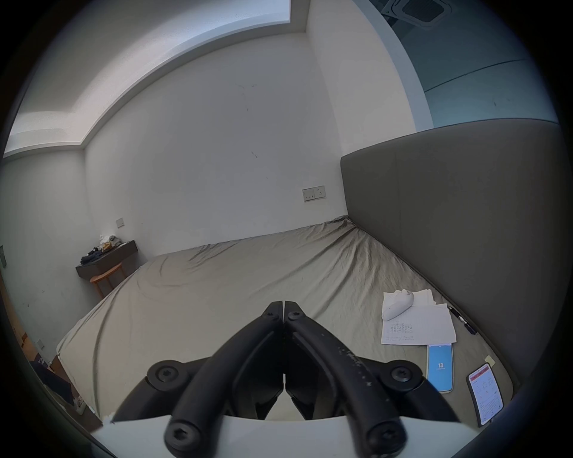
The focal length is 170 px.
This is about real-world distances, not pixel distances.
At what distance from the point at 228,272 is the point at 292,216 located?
2.270 ft

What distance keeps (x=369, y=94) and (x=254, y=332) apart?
0.976 m

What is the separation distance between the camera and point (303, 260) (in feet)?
2.799

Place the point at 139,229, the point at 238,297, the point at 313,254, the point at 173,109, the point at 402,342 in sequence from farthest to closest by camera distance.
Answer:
the point at 139,229
the point at 173,109
the point at 313,254
the point at 238,297
the point at 402,342

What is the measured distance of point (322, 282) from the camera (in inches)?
25.32

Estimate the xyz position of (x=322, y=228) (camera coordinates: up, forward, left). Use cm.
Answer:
(0.6, 125.2, -27.1)

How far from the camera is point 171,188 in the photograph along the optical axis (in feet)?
4.209

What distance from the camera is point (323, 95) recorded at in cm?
106.3

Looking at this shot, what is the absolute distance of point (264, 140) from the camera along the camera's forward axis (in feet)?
3.896

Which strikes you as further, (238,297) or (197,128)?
(197,128)

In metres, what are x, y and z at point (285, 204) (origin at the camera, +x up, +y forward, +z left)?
(0.195, 1.334, 0.007)

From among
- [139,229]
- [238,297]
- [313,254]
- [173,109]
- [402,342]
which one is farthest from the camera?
[139,229]

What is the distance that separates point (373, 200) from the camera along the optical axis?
2.576 ft

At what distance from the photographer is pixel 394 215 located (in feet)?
2.022

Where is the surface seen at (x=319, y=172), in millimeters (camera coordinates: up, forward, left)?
(441, 1258, -256)

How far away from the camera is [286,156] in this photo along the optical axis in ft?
4.016

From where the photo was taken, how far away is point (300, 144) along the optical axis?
1.195 metres

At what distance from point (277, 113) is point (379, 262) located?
48.70 inches

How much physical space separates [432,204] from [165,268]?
1618 millimetres

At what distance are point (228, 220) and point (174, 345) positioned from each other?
1079mm

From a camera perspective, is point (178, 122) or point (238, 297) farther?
point (178, 122)

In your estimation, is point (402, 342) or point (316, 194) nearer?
point (402, 342)

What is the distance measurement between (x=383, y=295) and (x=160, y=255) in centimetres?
193.5
